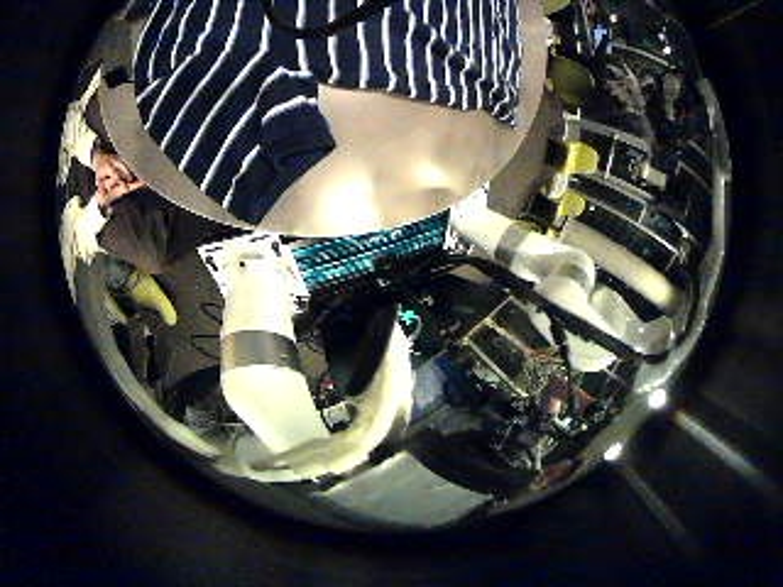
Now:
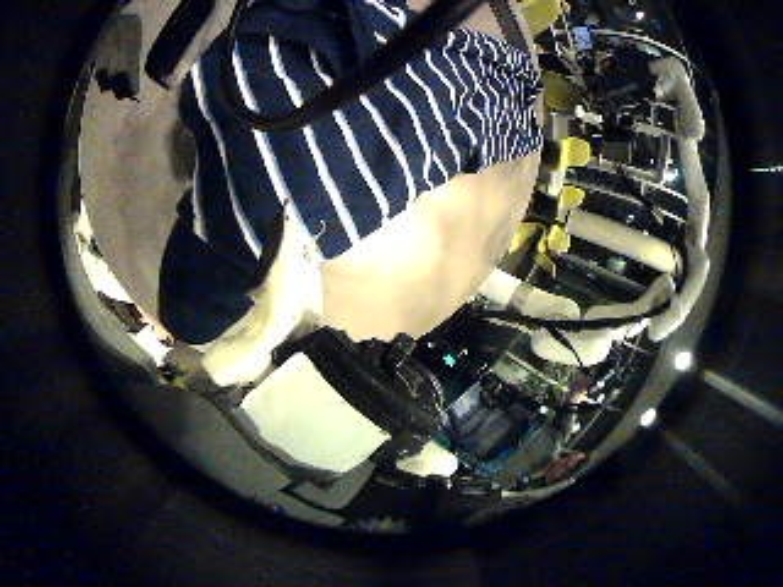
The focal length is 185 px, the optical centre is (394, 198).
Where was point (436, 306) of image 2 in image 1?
[384, 179]
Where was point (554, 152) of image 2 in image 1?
[560, 155]
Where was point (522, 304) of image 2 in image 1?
[516, 247]
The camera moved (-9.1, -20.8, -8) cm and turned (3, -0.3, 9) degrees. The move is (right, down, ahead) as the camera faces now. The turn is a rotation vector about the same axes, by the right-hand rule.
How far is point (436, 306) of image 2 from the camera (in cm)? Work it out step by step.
Same point in image 1: (384, 179)
Lens distortion: too large to triangulate
Depth by eye ≈ 30.4 cm
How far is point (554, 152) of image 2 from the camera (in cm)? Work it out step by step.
Same point in image 1: (560, 155)
Lens distortion: too large to triangulate
Depth by eye ≈ 214.6 cm
